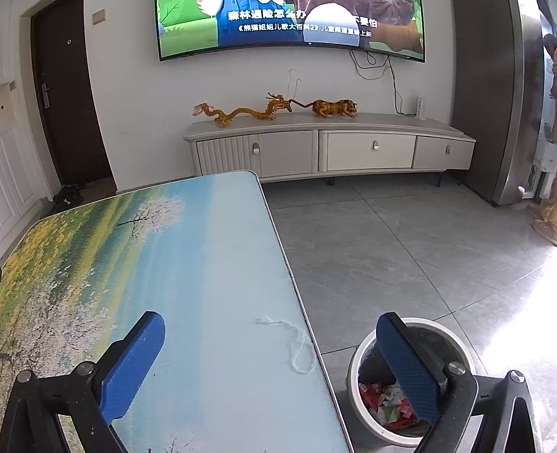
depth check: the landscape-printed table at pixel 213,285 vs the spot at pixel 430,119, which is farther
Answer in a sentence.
Between the landscape-printed table at pixel 213,285 and the spot at pixel 430,119, the one lying at greater depth is the spot at pixel 430,119.

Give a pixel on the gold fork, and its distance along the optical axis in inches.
There isn't a gold fork in this view.

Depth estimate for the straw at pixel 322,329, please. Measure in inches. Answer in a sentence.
I don't see any straw in this image.

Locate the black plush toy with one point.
There isn't a black plush toy in this view.

